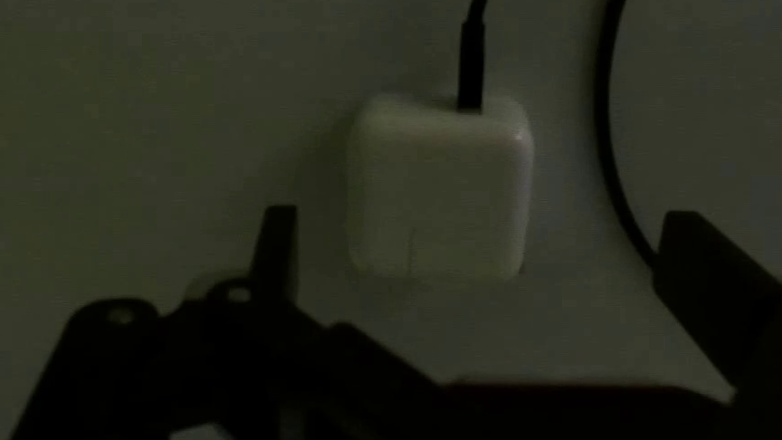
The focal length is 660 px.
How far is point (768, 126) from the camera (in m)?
0.17
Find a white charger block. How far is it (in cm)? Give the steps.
Location: (440, 190)
Edge pixels: (347, 186), (530, 191)
Span in pixels = √((530 - 347)² + (191 - 186)²) = 183 px
True span ≈ 4.4 cm
Distance = focal length × true span / span in pixels = 660 × 4.4 / 183 = 15.9 cm
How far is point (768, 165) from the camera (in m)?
0.18
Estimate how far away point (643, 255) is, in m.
0.19
